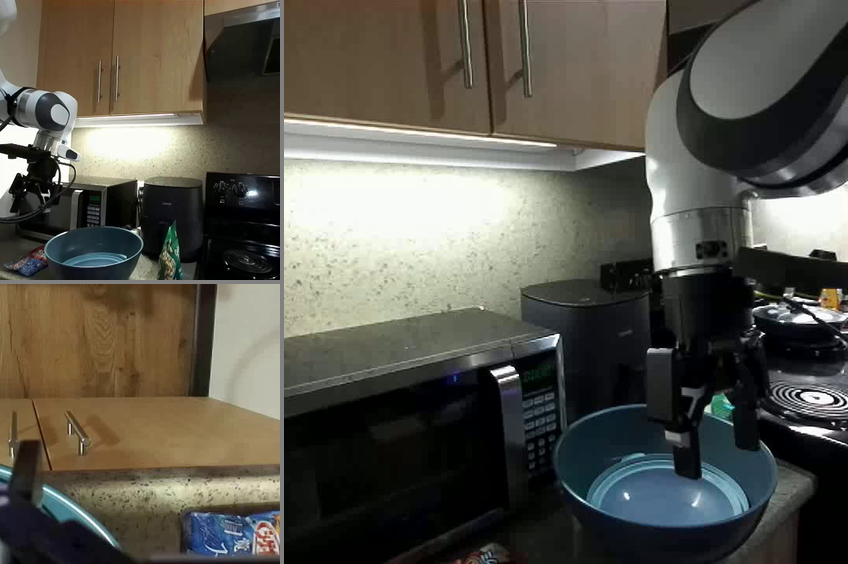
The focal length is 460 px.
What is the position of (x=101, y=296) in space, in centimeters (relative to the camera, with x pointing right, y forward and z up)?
(-10.5, 121.9, 34.6)

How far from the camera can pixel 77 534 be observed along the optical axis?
9.5cm

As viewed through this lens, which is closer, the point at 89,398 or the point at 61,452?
the point at 61,452

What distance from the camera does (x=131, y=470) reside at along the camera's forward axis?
425mm

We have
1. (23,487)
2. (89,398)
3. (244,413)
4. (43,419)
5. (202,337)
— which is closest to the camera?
(23,487)

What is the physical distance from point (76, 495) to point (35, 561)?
0.31m

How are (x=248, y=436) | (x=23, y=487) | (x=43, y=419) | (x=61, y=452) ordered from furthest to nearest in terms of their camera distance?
(x=43, y=419), (x=248, y=436), (x=61, y=452), (x=23, y=487)

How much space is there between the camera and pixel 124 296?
1.24m

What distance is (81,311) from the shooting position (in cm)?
121.0

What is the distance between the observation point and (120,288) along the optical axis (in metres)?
1.23

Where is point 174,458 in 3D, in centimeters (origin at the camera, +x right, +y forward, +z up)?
(4.0, 55.6, -4.2)

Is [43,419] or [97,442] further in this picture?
[43,419]

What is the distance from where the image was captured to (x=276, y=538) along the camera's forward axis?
0.46m

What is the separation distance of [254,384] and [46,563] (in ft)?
3.23

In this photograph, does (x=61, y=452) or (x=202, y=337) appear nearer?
(x=61, y=452)

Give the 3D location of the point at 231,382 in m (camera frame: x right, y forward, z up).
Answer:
(0.219, 1.144, 0.101)

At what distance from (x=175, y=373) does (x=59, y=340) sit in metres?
0.35

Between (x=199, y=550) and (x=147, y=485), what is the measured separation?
0.08 metres

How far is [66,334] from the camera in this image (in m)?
1.21

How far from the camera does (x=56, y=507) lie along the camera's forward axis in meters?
0.27

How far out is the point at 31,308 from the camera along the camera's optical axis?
1169 millimetres

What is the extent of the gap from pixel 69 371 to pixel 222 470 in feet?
2.79

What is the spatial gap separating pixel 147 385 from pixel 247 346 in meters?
0.34
